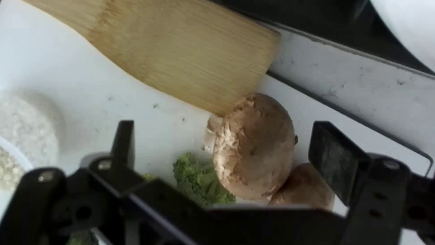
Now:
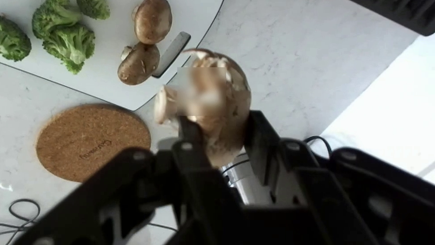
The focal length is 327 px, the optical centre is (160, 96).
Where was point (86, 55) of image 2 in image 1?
out of view
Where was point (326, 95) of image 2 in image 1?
out of view
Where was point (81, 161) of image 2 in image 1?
out of view
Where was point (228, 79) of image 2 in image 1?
moved
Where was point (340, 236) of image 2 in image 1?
on the gripper
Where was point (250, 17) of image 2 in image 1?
out of view
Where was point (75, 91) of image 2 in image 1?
out of view
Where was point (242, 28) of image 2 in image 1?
out of view
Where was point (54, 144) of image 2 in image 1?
out of view
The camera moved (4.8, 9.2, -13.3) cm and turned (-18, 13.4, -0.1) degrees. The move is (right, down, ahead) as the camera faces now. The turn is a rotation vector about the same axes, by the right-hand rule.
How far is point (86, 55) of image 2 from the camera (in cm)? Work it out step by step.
Match in image 1: out of view, so can't triangulate
Depth by eye ≈ 38.3 cm
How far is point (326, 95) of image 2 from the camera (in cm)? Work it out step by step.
Match in image 1: out of view, so can't triangulate
Depth by eye ≈ 55.4 cm
